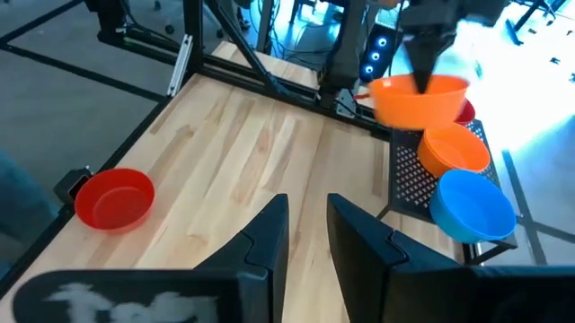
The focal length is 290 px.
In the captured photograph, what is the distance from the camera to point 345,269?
8.6 centimetres

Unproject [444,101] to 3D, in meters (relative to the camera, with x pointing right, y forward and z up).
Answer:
(0.193, 0.354, 0.070)

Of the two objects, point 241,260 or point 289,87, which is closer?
point 241,260

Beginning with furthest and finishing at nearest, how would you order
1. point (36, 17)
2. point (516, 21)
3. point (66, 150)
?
1. point (516, 21)
2. point (36, 17)
3. point (66, 150)

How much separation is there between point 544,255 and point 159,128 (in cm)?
216.9

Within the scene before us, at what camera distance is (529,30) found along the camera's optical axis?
137.27 inches

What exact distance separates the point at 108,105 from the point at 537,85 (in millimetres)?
4051

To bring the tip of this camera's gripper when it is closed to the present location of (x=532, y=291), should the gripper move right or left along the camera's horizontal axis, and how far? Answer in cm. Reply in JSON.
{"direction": "right", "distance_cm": 2.0}

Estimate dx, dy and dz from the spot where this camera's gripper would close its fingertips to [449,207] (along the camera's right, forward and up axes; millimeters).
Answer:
(227, 313, -51)

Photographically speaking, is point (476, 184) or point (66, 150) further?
point (66, 150)

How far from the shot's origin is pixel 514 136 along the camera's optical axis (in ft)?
7.95

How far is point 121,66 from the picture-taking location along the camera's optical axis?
6.468 ft

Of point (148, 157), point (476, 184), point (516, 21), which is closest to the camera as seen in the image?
point (476, 184)

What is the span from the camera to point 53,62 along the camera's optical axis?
6.149 feet

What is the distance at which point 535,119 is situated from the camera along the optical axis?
2666 millimetres

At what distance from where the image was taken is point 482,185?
477 millimetres

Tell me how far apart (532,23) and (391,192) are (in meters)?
4.35

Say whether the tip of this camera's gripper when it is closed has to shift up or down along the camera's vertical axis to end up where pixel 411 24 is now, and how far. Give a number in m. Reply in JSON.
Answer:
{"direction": "up", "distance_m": 0.177}

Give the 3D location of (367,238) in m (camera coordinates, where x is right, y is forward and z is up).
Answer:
(0.020, 0.072, -0.019)

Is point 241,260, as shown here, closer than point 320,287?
Yes

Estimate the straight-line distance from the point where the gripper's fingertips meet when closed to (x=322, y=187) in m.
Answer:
0.53

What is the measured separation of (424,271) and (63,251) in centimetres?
56.4

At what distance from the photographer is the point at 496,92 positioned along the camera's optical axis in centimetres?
285.5

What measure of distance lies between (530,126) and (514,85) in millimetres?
682

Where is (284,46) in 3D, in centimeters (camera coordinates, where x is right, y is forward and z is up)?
(-1.2, 244.7, 95.0)

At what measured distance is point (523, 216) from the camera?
185.9cm

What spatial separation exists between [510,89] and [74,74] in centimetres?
382.7
